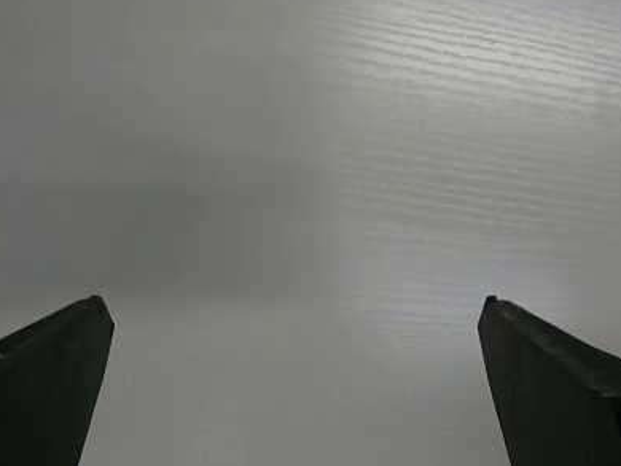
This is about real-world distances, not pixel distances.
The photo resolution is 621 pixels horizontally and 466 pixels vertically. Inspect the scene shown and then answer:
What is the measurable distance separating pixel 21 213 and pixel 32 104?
0.142 ft

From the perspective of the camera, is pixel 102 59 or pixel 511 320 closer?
pixel 511 320

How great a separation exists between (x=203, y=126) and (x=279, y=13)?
51mm

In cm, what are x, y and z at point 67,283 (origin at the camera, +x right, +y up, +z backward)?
(-9.9, -2.1, -25.5)

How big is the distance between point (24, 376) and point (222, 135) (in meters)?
0.148

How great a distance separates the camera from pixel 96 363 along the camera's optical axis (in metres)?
0.142

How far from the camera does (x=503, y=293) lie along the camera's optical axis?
276mm

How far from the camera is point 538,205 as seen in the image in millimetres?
264

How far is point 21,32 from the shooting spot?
0.222 m

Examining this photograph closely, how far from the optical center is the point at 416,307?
0.274m

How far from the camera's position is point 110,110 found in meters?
0.234

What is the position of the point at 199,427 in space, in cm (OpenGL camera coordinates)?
(-5.0, -8.8, -28.4)

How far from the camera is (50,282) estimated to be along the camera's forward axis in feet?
0.833

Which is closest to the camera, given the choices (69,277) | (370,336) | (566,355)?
(566,355)

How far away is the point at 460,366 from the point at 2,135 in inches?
8.49

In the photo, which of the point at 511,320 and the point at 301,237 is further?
the point at 301,237

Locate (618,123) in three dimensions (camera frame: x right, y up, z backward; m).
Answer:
(0.127, 0.045, -0.254)

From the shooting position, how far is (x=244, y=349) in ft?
0.895

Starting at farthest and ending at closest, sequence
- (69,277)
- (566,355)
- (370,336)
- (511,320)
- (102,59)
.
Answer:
(370,336), (69,277), (102,59), (511,320), (566,355)

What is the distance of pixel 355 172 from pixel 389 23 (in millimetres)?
58

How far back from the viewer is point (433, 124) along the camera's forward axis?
0.247 m

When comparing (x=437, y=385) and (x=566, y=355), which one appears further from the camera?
(x=437, y=385)

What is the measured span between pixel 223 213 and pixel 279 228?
23 millimetres
